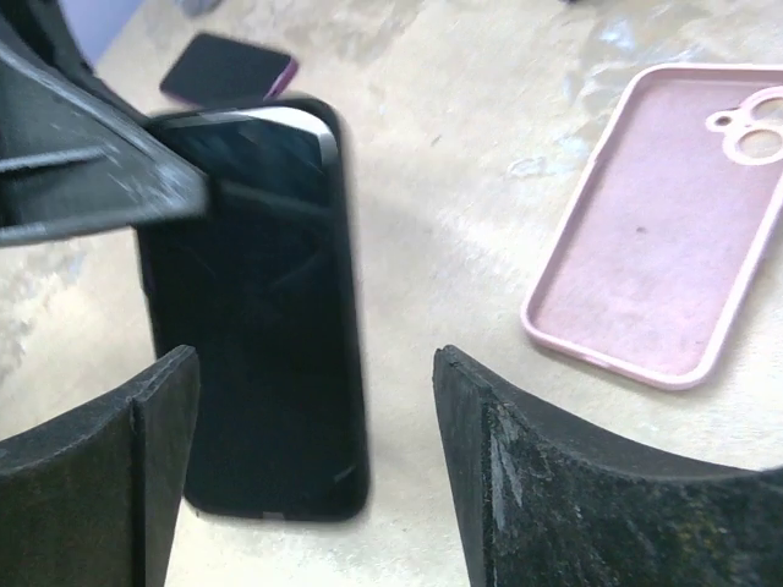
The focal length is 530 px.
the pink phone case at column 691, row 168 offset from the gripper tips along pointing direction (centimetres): 11
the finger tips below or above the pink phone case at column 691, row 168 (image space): below
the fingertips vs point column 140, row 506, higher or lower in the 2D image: higher
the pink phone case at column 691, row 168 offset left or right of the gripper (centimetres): right: 17
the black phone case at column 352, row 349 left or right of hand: right
